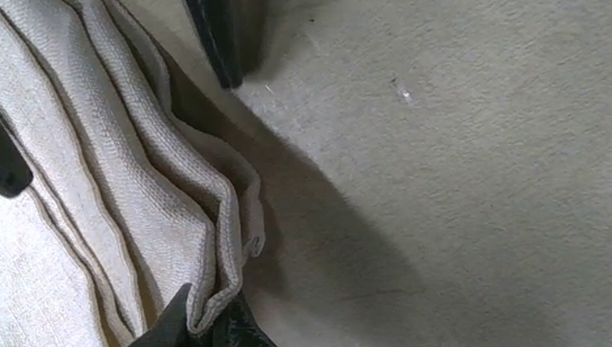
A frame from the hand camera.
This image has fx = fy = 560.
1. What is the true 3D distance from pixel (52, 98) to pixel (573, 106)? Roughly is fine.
About 13 cm
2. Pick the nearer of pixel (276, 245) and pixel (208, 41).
Pixel (208, 41)
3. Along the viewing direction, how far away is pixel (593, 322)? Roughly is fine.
About 13 cm
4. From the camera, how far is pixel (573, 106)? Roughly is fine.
About 12 cm
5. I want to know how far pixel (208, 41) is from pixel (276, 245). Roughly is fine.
About 6 cm
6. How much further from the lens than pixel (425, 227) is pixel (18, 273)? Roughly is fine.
About 5 cm
